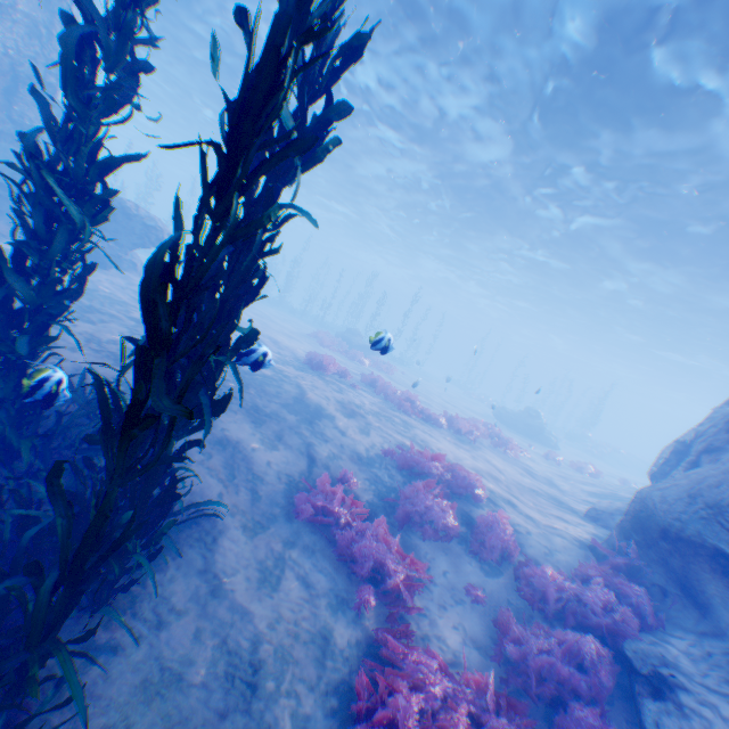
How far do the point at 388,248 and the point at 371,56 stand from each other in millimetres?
34022

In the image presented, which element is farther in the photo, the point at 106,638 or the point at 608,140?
the point at 608,140

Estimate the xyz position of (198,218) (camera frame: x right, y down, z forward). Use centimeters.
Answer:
(-123, -108, 270)

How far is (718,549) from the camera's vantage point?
635 centimetres

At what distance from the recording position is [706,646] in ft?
19.4

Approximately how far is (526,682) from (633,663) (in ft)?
5.66

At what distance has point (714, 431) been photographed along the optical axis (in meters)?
8.88

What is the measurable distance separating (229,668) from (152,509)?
2.05 metres

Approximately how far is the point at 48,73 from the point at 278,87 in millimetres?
18745

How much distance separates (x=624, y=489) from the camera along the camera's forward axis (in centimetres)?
1561

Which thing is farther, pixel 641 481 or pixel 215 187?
pixel 641 481

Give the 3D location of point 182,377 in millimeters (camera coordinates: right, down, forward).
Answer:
(-1698, 122, 3406)

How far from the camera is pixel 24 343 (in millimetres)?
4043

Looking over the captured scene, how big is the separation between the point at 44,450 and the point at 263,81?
17.2 feet

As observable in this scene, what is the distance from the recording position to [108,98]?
3854 millimetres

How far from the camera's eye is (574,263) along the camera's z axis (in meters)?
26.1

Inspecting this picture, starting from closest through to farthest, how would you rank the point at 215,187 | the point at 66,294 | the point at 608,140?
the point at 215,187 < the point at 66,294 < the point at 608,140

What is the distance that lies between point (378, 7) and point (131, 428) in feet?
54.3

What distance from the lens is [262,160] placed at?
3.43 meters

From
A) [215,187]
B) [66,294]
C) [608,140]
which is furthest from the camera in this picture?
[608,140]

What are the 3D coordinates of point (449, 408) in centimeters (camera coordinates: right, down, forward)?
(531, 274, 2281)

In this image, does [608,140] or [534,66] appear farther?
[608,140]

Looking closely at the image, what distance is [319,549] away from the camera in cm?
637
